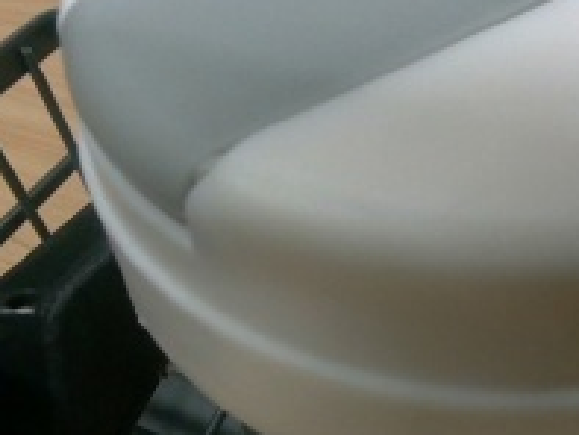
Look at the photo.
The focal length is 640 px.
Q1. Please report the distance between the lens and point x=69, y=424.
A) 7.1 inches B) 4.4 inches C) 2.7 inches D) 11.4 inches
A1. C

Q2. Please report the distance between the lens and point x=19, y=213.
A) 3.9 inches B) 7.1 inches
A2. B

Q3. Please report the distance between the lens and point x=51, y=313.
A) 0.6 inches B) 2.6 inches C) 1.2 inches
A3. B

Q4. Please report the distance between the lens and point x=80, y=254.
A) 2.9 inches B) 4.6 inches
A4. A

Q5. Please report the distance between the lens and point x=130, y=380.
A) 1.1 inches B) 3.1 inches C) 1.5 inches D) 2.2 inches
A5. B

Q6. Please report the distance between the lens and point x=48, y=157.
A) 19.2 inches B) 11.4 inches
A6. B

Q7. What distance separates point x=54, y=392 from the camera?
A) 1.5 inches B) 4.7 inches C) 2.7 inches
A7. C

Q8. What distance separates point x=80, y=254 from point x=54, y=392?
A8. 0.6 inches

